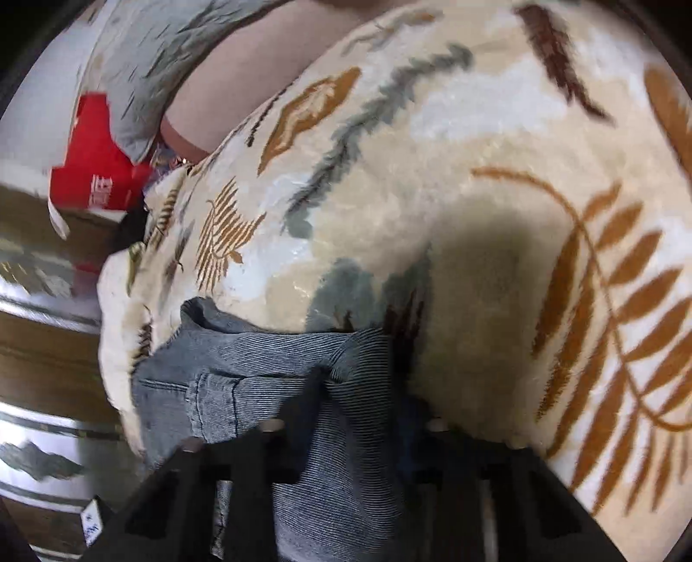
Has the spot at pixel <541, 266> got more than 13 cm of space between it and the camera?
No

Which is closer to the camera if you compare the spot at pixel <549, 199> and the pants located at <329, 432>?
The spot at pixel <549, 199>

